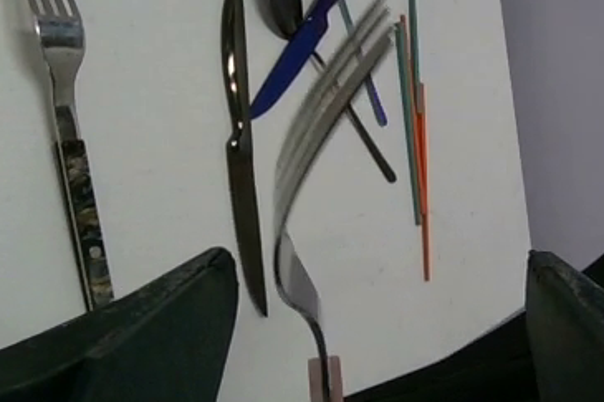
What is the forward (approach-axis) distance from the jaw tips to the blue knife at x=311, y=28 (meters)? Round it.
Approximately 0.32 meters.
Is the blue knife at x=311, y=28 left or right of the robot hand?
Should be left.
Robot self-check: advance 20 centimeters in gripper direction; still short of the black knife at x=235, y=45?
yes
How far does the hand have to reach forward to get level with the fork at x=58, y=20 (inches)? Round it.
That'd be 7 inches.
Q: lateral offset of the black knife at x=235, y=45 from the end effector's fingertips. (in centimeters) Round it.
I'd say 11 centimeters left.
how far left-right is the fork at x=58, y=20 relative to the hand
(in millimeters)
About 163 millimeters left, I think.
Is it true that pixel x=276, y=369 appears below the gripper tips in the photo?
Yes.
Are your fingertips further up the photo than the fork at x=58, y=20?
No.
